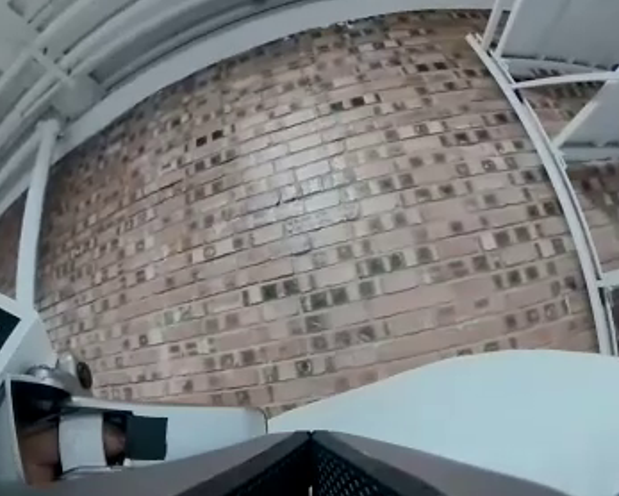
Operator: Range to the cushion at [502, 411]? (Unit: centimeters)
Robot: Around 18.1 cm
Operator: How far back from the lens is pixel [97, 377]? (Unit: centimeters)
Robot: Around 84.8 cm
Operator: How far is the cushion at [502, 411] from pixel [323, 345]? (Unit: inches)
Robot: Around 22.3 in
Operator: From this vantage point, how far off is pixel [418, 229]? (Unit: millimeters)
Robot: Around 761 mm
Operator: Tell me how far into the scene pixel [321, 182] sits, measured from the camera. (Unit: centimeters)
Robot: Around 86.8 cm
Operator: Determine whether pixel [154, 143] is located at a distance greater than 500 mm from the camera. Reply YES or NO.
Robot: YES
